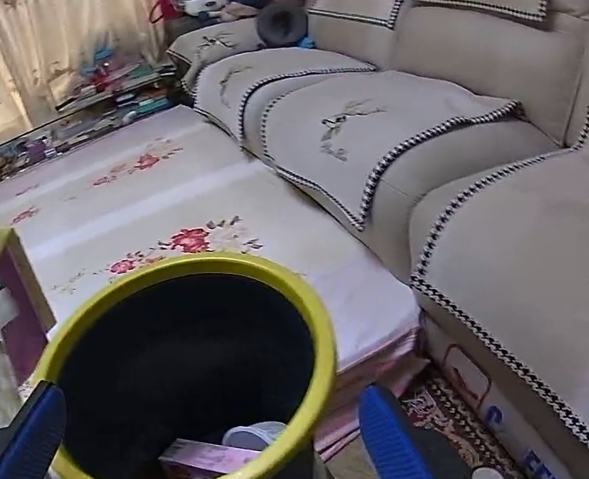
Is the surface at <364, 285> or the surface at <156, 456> the nearer one?
Should be the surface at <156, 456>.
In three-dimensional space, how far apart are the surface at <357, 458> and the surface at <311, 358>? A rough figure will do.
Close to 696mm.
Determine whether the surface at <354, 121> is positioned farther from the camera than the surface at <406, 38>. (Y/N)
N
From where this photo was taken, how far away is the surface at <357, 458>? A rough figure will do.
Depth: 889mm.
